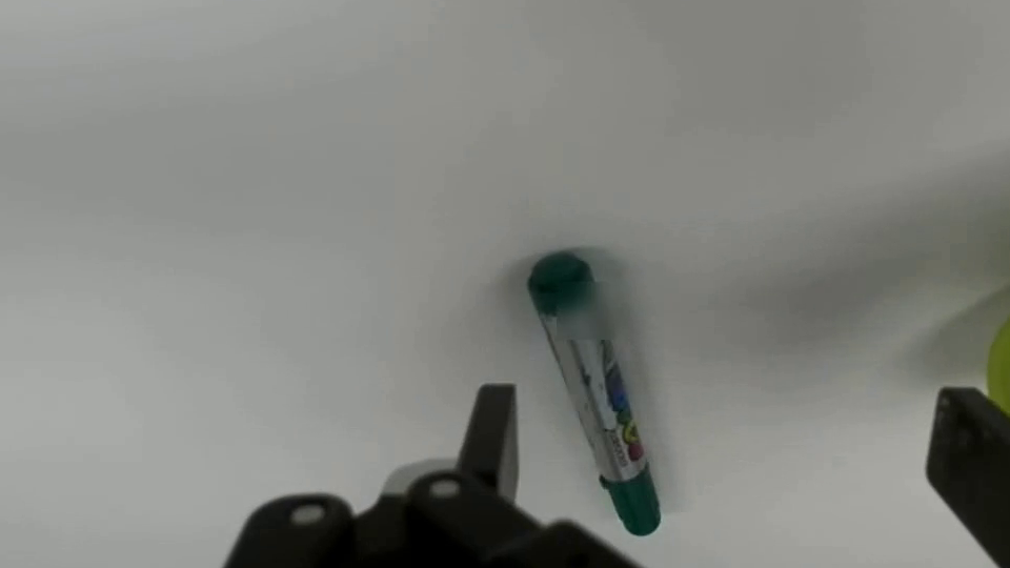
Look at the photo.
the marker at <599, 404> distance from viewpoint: 24.9 cm
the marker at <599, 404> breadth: 1.9 cm
